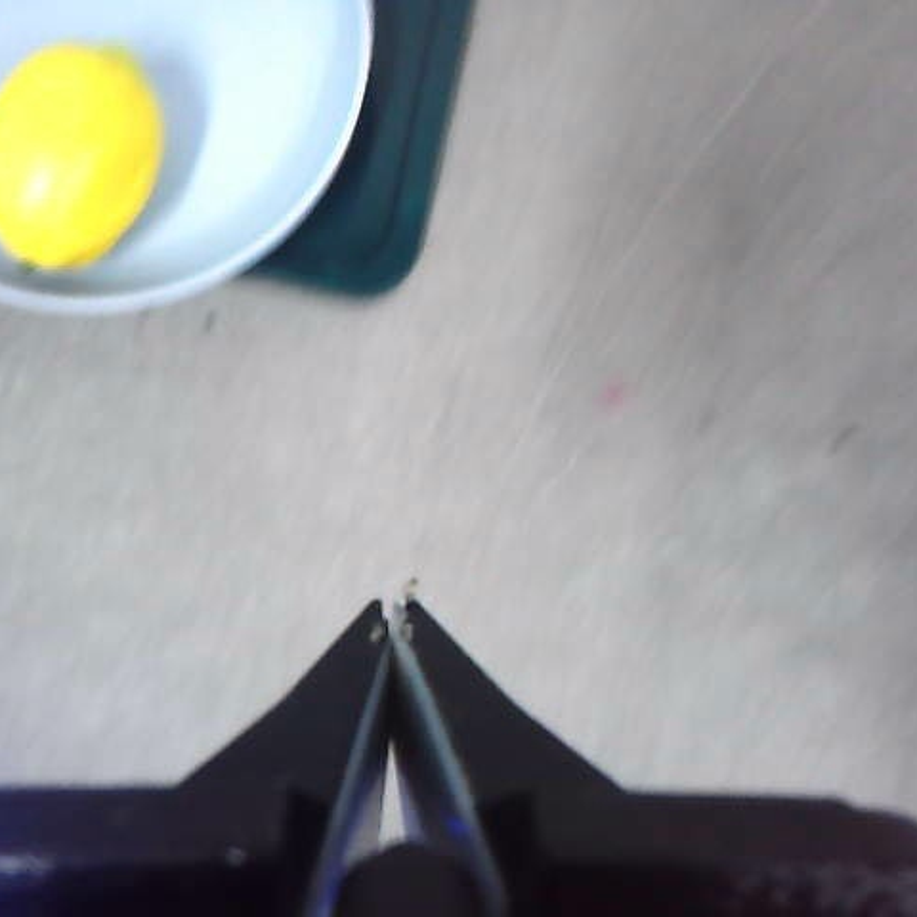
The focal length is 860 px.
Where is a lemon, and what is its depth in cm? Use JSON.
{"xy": [65, 155], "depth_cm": 27.7}
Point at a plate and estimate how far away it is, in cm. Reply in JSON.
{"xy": [255, 115], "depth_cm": 32.6}
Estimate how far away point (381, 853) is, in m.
0.069
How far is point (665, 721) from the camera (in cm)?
32.4
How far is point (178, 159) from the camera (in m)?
0.327
